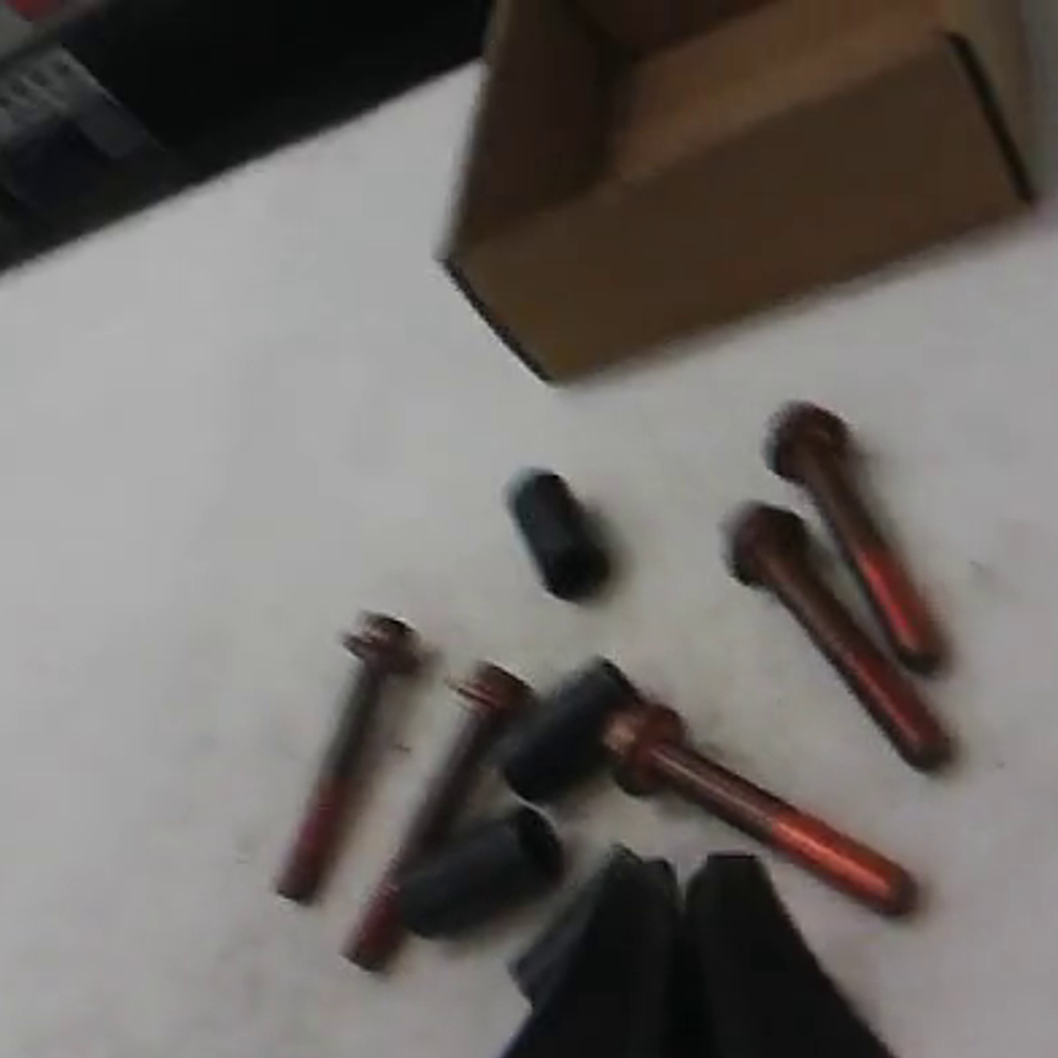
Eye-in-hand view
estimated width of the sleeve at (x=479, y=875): 2.0 cm
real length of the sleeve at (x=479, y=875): 3.9 cm
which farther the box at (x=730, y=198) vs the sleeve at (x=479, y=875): the box
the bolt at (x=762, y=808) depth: 26.1 cm
